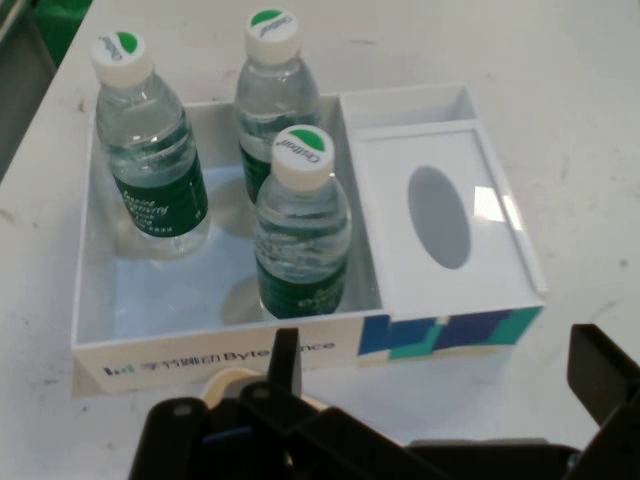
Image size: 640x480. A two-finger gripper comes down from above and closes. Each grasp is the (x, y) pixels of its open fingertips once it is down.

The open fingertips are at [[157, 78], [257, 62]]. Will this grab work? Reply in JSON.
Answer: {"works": false, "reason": "finger_hits_object"}

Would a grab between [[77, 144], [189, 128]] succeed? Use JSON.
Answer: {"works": false, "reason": "misses"}

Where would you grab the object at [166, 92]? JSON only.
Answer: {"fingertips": [[80, 117], [190, 84]]}

